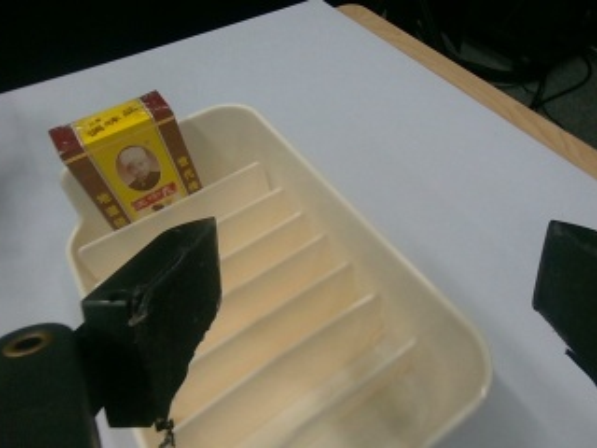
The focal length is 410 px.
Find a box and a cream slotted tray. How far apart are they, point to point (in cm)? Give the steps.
Box: pixel (122, 148), depth ≈ 21.3 cm
Cream slotted tray: pixel (342, 361), depth ≈ 24.3 cm
Offset across the image ≈ 16.9 cm
Depth offset = 24.3 − 21.3 = 3.0 cm
Straight-line distance = √(offset across the image² + depth offset²) = √(16.9² + 3.0²) = 17.2 cm
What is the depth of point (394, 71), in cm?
46.2
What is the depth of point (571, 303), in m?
0.082
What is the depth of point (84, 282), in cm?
23.7
